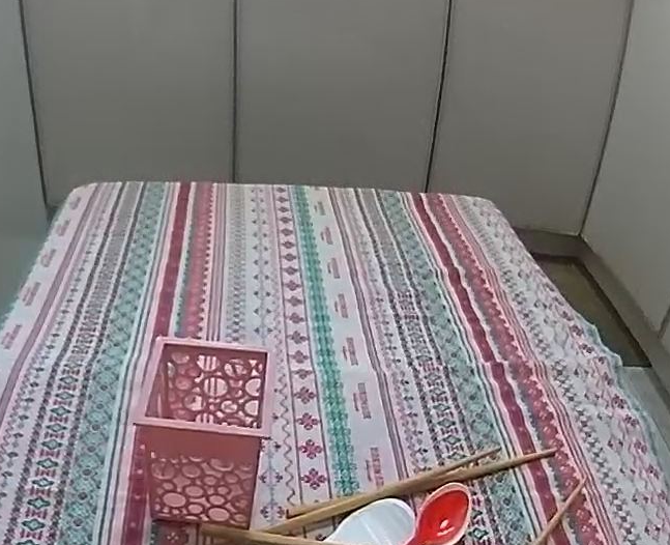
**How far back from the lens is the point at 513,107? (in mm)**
1282 millimetres.

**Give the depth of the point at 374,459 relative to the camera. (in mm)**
472 millimetres.

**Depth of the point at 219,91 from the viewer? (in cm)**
119.3 centimetres.

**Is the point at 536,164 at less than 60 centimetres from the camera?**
No.

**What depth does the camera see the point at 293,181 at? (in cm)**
131.5 centimetres.

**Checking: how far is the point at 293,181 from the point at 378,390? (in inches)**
33.0 inches.

